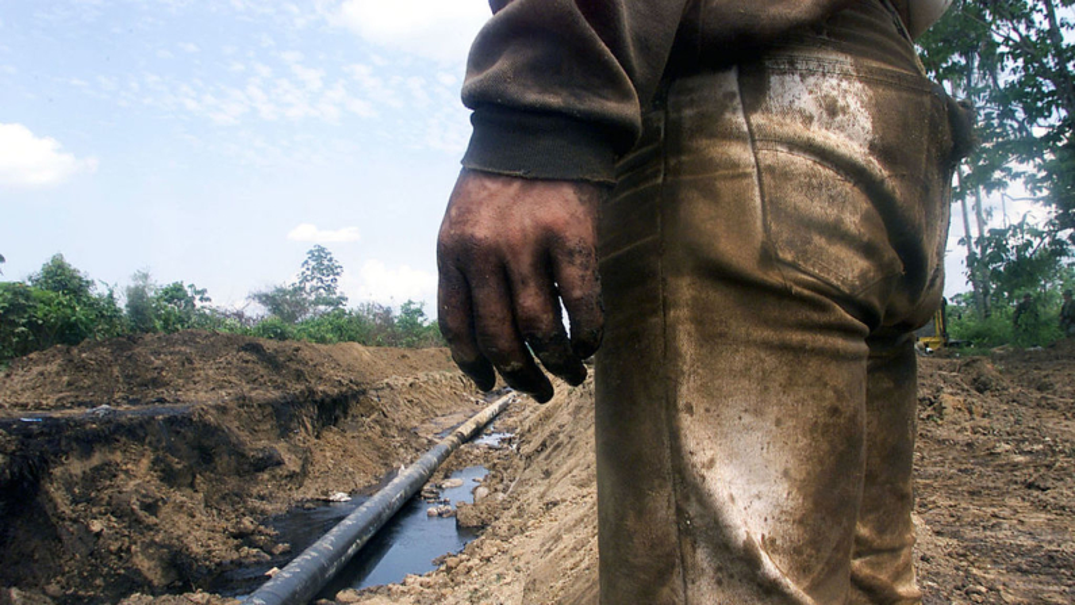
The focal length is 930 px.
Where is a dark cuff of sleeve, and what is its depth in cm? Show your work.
Position in the image: (540, 146)
Edges: (471, 137), (614, 157)
Size in the image = sqrt((614 - 471)**2 + (157 - 137)**2) = 144 px
Actual size ~ 10.0 cm
Distance = focal length * actual size / size in the image = 930 * 10.0 / 144 = 64.6 cm
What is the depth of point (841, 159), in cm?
67.0
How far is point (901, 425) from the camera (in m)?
0.827
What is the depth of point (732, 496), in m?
0.646
